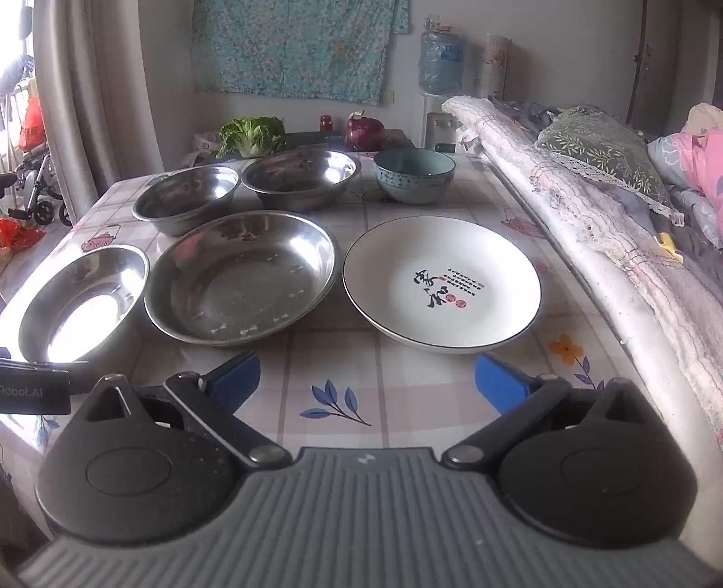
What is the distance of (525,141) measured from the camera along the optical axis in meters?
0.562

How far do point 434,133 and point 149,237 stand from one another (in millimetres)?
1852

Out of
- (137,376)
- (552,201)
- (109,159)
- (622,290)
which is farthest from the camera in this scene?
(109,159)

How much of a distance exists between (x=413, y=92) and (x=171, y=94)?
1.504 m

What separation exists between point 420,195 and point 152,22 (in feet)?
6.109

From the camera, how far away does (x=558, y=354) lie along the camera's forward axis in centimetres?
26.1

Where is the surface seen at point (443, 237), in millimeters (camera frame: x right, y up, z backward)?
(85, 41, -364)

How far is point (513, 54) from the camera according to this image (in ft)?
5.522

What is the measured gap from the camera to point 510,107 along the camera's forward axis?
785 mm

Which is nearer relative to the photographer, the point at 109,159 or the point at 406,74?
the point at 109,159

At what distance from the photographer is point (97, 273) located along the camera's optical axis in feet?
1.035

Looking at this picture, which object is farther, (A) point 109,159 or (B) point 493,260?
(A) point 109,159

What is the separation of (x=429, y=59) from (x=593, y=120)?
1.396 m

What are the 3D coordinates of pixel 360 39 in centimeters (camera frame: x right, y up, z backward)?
(-3.4, 144.3, -170.6)

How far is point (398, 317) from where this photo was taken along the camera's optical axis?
28.8cm

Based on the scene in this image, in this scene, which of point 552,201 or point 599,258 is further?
point 552,201

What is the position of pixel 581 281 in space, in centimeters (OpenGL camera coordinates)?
(26.2, -0.8, -35.2)

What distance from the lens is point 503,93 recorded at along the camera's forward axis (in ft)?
5.920

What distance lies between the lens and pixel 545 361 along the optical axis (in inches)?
10.10

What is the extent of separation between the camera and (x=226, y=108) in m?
1.909

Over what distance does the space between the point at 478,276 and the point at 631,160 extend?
43.8 centimetres

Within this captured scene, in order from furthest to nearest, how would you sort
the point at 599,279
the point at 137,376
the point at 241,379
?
the point at 599,279, the point at 137,376, the point at 241,379

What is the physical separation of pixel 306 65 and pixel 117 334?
2.064 m
